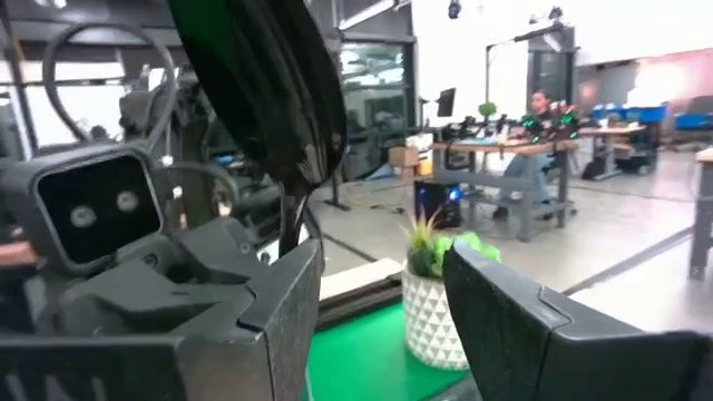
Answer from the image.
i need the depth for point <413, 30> 5.037 meters or so.
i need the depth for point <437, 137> 4.003 meters or so.
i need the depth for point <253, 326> 0.059 meters or so.
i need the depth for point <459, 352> 0.472 meters or so.
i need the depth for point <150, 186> 0.165 meters or so.
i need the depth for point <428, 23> 4.835 meters or so.
